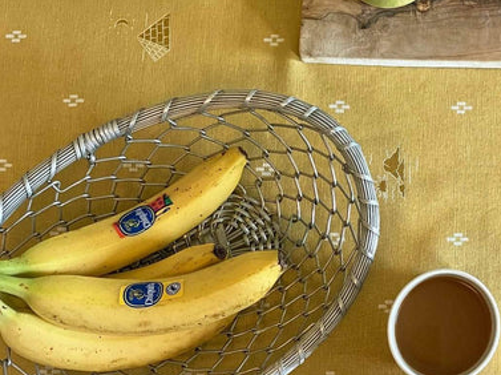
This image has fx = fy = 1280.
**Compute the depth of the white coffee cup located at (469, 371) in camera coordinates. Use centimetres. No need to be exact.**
94 cm

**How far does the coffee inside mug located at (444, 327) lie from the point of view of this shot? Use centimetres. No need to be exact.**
97 cm

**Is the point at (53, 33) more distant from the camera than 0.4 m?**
yep

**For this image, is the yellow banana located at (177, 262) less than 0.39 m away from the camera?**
nope

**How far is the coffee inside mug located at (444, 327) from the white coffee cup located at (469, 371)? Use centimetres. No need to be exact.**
4 cm

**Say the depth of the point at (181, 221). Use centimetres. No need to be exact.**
98 cm

